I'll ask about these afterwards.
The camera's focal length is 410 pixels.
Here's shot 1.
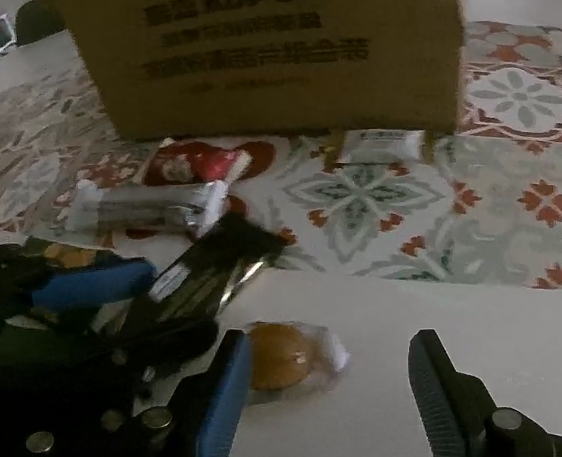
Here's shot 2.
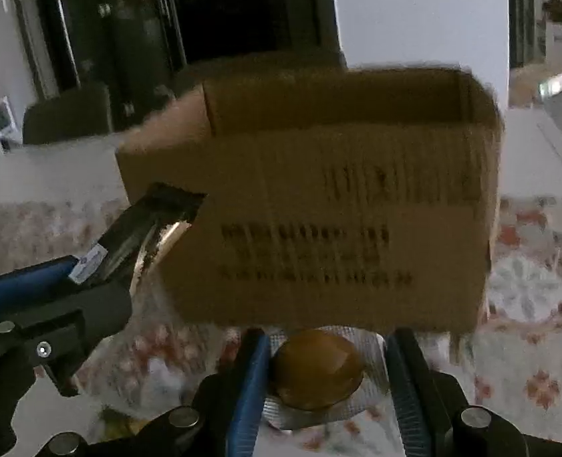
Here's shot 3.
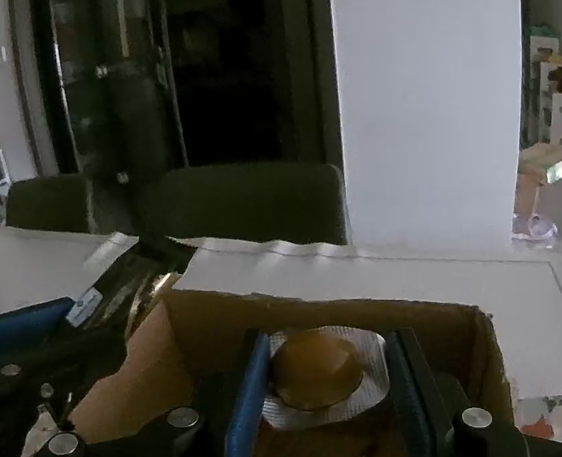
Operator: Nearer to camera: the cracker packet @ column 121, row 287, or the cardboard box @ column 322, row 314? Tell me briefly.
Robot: The cracker packet, I think.
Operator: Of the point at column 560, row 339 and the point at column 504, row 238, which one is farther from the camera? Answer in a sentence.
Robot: That would be the point at column 504, row 238.
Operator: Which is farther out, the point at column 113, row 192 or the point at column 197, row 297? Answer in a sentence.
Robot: The point at column 113, row 192 is deeper.
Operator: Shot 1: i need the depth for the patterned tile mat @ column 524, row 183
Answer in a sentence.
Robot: The patterned tile mat @ column 524, row 183 sits about 17 cm away.
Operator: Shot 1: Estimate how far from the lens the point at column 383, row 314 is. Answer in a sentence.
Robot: I'd estimate 15 cm.
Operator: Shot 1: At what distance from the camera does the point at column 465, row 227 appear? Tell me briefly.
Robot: Depth: 17 cm.
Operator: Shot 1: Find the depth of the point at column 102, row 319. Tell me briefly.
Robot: About 18 cm from the camera.
